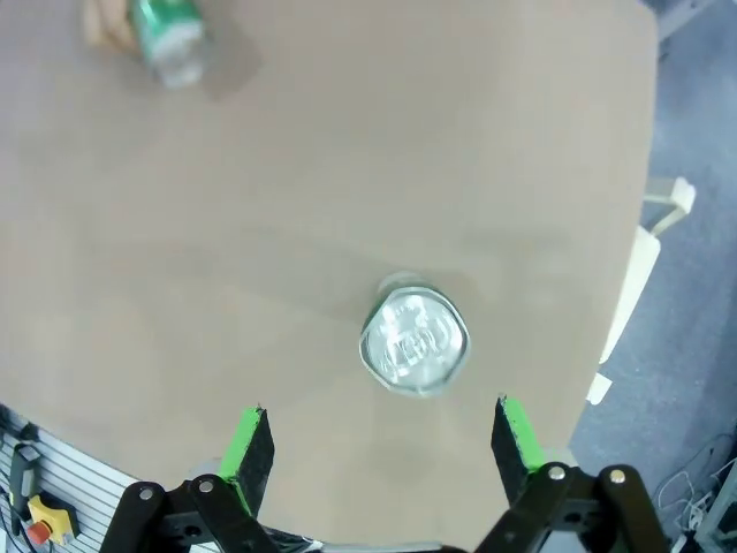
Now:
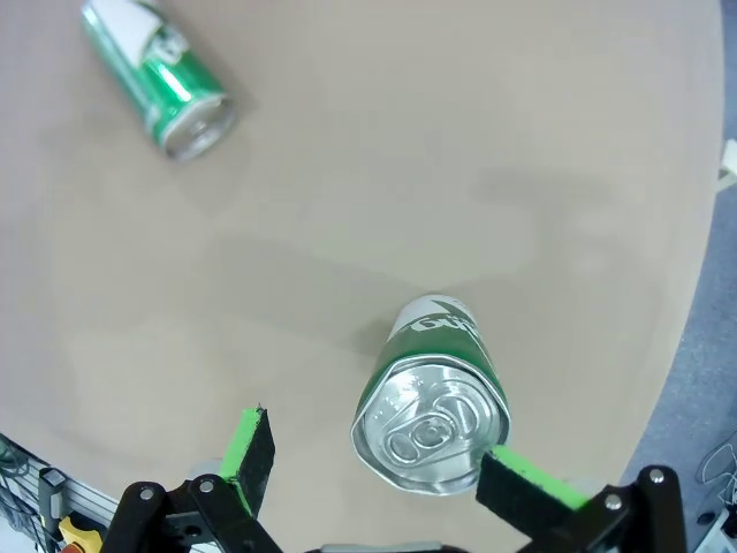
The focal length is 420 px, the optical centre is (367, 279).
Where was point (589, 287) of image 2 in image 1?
[532, 275]
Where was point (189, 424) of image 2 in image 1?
[186, 381]
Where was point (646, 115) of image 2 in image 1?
[585, 142]
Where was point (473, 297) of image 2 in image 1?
[438, 277]
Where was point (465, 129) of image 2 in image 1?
[439, 145]
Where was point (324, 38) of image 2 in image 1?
[335, 66]
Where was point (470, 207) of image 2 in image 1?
[439, 205]
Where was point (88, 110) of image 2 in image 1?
[126, 99]
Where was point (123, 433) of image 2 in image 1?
[120, 391]
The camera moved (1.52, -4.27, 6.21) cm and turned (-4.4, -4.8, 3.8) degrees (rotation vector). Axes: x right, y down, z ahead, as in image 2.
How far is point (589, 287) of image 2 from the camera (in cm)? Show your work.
Match in image 1: (532, 275)
Lens distortion: too large to triangulate
Depth ≈ 24.5 cm
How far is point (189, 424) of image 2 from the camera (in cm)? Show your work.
Match in image 1: (186, 381)
Lens distortion: too large to triangulate
Depth ≈ 30.2 cm
